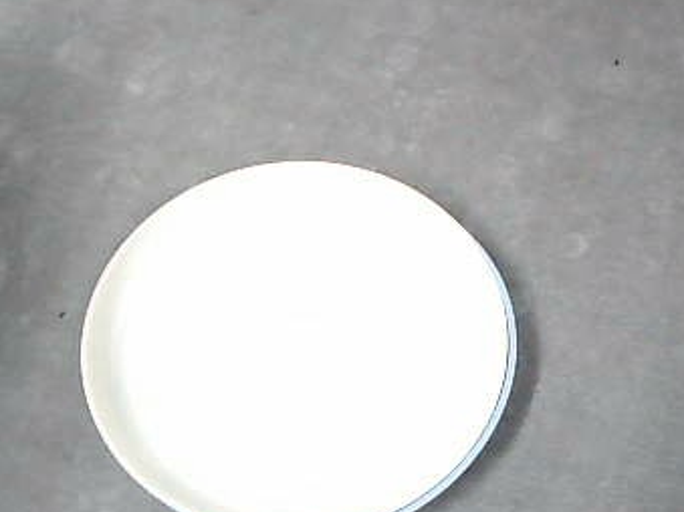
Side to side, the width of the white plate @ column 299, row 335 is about 20.0 centimetres.
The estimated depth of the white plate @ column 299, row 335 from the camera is 46.6 centimetres.
